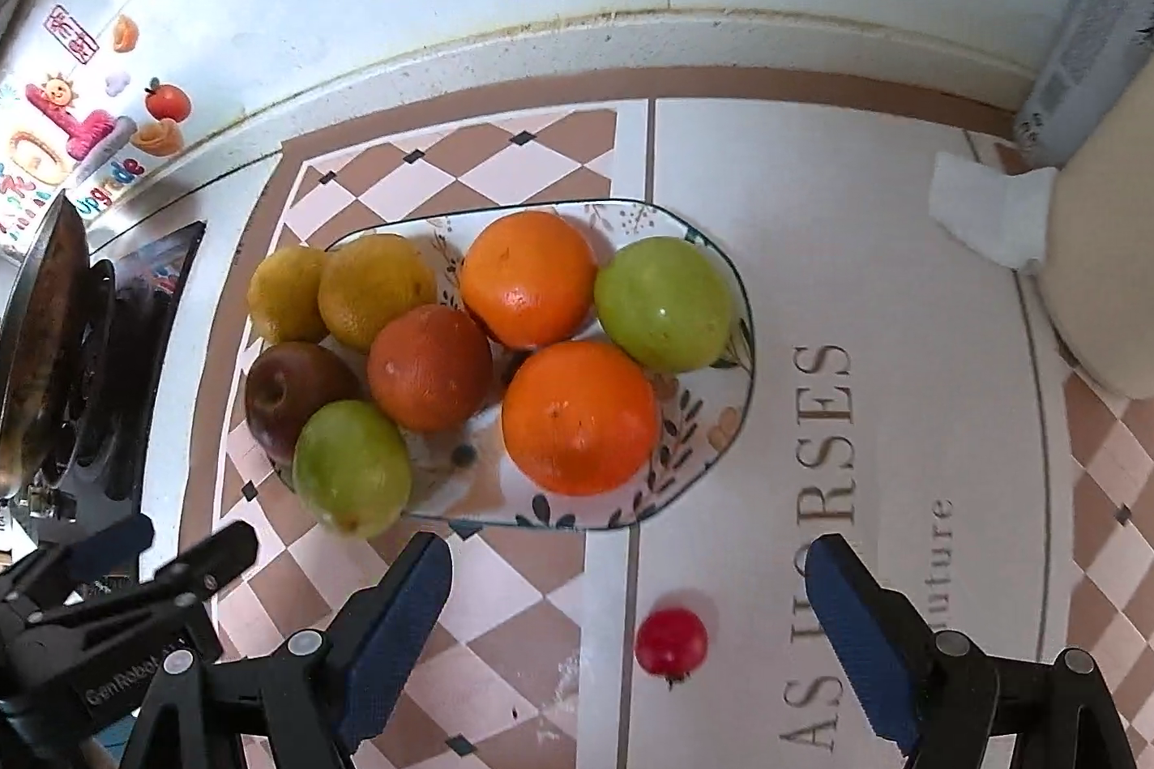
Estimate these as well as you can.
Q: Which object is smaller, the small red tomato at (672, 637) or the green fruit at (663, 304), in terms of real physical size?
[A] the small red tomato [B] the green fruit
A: A
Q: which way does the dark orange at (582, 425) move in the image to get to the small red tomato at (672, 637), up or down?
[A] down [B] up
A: A
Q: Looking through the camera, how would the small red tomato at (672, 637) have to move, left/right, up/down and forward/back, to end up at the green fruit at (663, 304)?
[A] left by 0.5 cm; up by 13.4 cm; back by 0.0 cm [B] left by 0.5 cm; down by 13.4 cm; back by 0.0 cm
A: A
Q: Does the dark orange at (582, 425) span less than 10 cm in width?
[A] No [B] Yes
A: B
